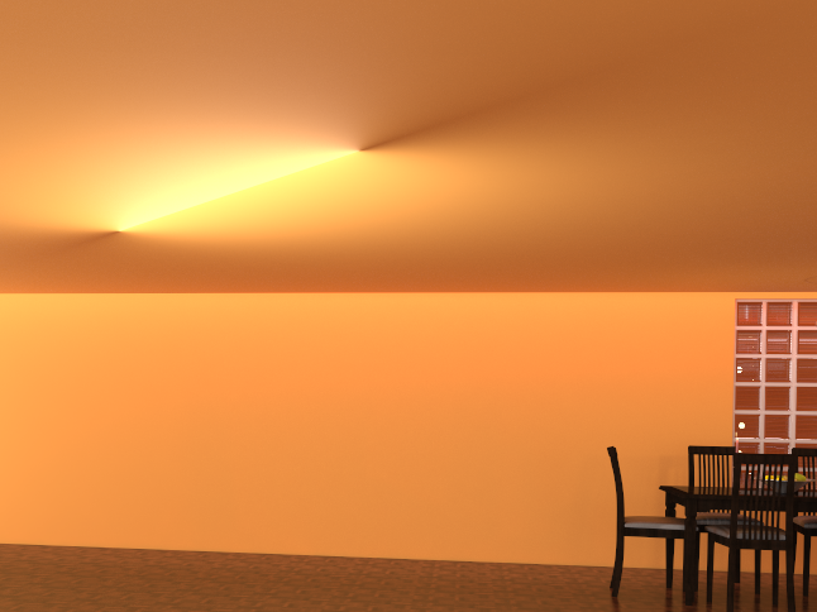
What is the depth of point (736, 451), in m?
5.928
